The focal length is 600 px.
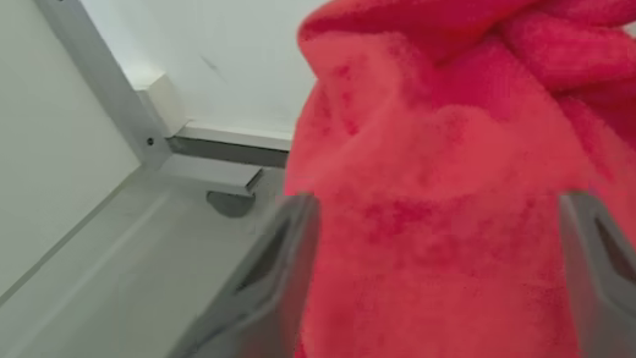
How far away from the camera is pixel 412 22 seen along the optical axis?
17.8 centimetres

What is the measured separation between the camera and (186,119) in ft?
3.363

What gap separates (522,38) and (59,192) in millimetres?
784

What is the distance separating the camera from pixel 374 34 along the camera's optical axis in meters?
0.179

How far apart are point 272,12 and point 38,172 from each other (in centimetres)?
36.0

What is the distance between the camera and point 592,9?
6.49 inches

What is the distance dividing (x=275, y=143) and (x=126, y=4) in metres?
0.288

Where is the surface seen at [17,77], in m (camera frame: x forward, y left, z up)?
(0.787, 0.354, 0.121)

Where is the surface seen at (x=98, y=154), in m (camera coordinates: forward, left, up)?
(0.891, 0.297, 0.033)

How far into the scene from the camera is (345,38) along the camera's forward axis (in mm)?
178

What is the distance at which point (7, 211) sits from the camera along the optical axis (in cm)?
79.3

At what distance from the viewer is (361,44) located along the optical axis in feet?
0.573

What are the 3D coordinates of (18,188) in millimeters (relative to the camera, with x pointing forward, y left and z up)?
(804, 362, -13)

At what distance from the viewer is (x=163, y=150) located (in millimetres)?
984

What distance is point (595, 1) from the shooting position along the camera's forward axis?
164 millimetres
